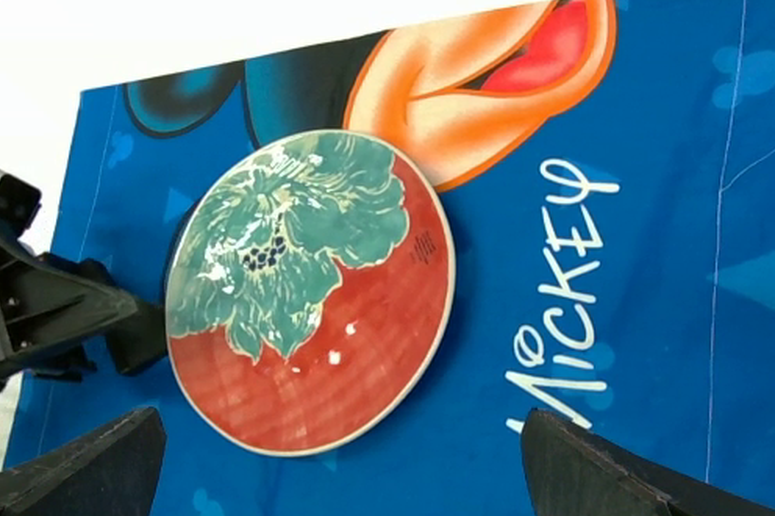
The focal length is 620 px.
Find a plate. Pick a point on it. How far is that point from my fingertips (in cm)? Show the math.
Where the fingertips would meet: pixel (338, 420), depth ≈ 14.9 cm
Plate: pixel (310, 282), depth ≈ 41.6 cm
Ahead = object depth - fingertip depth = 41.6 - 14.9 = 26.7 cm
Right of the fingertips ≈ -1.9 cm
Down from the fingertips ≈ -5.5 cm
Distance = sqrt(ahead^2 + right^2 + down^2) = sqrt(26.7^2 + (-1.9)^2 + (-5.5)^2) = 27.3 cm
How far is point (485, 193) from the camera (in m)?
0.376
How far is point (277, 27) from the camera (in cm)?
48.6
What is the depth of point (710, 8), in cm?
33.4
